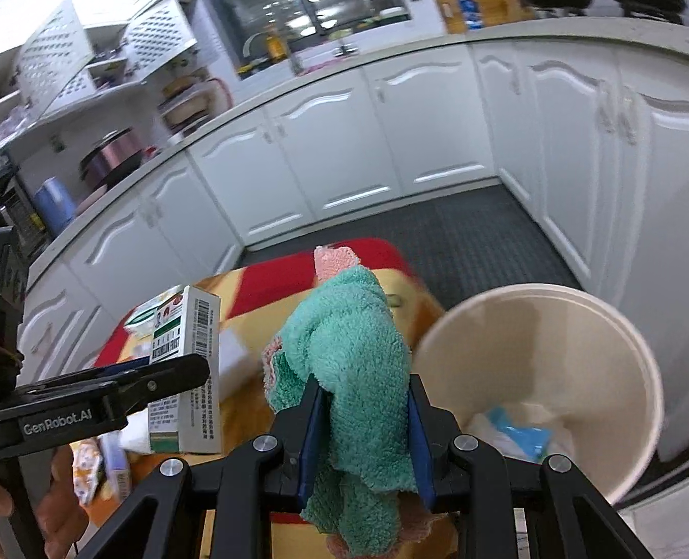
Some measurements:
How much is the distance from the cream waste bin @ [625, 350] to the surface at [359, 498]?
32.2 centimetres
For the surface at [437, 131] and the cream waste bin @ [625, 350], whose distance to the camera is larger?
The surface at [437, 131]
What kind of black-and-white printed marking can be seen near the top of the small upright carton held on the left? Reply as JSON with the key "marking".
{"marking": "barcode"}
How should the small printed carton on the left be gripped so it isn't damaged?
Gently, without crushing its sides.
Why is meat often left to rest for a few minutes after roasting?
Resting helps the meat hold on to its juices when it is cut.
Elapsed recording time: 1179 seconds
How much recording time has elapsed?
1179 seconds
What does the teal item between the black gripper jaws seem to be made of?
It seems to be made of soft, fluffy towel-like fabric.
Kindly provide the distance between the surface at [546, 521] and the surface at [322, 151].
143.0 centimetres
